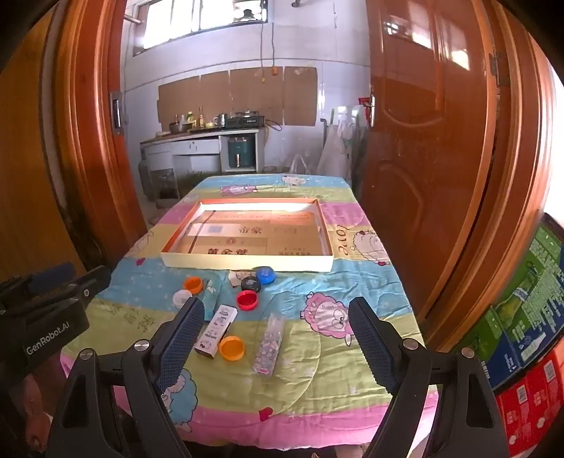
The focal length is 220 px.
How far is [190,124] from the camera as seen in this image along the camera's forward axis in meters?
1.721

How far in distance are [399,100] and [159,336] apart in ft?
3.241

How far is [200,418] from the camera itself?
0.160 meters

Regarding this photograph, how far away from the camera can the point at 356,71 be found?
161.8cm

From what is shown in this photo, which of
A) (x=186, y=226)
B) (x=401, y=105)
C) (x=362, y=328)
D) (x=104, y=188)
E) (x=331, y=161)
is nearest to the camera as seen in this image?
(x=362, y=328)

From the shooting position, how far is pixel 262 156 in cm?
199.8

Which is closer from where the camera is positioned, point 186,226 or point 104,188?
point 104,188

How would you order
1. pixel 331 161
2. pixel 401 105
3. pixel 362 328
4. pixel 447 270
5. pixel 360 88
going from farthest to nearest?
1. pixel 360 88
2. pixel 331 161
3. pixel 401 105
4. pixel 447 270
5. pixel 362 328

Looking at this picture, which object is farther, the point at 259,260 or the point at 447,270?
the point at 447,270

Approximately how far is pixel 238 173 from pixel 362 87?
1587 mm

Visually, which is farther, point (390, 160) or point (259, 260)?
point (390, 160)

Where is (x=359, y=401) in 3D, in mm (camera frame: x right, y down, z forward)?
(88, 172, 175)

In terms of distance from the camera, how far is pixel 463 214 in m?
0.405

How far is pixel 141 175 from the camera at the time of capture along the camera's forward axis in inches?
81.99

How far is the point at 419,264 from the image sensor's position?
62.6cm

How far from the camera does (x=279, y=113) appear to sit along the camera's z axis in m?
1.953

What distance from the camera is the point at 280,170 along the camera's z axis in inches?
82.82

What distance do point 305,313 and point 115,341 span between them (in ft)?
0.916

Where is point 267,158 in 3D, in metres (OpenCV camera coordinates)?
(-0.115, -0.877, 2.187)

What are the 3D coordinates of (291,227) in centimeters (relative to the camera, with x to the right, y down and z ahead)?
(2.8, -2.9, 45.9)

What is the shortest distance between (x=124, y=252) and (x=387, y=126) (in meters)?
1.074

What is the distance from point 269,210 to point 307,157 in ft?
4.010

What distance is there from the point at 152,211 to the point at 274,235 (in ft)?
6.927
